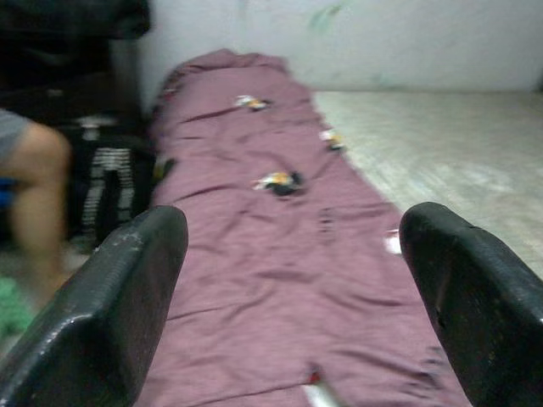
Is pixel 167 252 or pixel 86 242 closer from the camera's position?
pixel 167 252

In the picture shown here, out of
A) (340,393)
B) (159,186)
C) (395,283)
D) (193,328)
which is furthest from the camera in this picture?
(159,186)

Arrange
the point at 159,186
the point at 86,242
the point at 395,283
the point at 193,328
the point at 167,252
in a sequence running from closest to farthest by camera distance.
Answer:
the point at 167,252, the point at 193,328, the point at 395,283, the point at 159,186, the point at 86,242

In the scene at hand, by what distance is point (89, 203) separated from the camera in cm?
101.5

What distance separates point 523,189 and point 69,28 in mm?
1210

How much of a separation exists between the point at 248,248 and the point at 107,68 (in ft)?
2.268

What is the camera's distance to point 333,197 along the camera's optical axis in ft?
2.428

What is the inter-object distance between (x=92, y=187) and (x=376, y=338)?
0.914m

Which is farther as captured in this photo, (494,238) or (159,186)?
(159,186)

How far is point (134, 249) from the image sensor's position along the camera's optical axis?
0.231 feet

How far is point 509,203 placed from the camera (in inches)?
32.43

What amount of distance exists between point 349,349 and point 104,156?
902mm

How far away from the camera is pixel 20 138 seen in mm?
754

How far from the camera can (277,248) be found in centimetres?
61.0

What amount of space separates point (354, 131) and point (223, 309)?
2.657 feet

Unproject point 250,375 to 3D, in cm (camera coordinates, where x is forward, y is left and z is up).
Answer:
(42.0, 2.8, -21.1)

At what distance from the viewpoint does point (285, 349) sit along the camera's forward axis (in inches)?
17.74

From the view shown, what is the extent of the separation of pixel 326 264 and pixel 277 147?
0.419 metres

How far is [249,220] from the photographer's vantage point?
2.205 feet

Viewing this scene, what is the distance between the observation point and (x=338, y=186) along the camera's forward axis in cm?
78.2

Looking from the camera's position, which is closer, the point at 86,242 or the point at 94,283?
the point at 94,283

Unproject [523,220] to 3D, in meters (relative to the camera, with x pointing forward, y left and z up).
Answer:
(0.771, -0.561, -0.038)

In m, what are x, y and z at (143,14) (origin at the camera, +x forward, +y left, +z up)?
(0.945, 0.358, 0.519)
